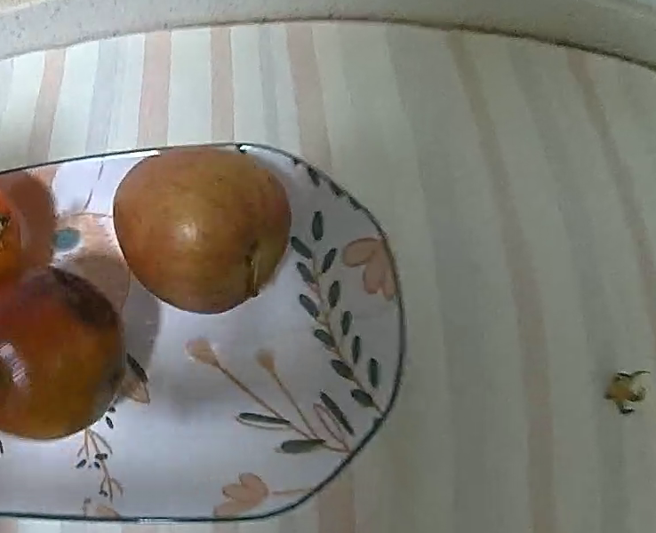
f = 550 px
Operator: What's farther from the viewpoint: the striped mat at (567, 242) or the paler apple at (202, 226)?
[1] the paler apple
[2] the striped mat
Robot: 2
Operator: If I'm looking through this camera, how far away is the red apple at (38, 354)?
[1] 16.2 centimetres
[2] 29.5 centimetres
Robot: 1
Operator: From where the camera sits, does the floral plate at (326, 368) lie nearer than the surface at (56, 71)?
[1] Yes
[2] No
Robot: 1
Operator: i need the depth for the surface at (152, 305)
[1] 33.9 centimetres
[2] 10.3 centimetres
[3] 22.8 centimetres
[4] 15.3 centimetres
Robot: 3
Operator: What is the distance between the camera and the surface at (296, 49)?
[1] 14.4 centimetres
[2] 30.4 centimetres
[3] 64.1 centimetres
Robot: 2
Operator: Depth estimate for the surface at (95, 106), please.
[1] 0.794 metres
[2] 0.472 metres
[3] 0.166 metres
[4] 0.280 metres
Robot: 4
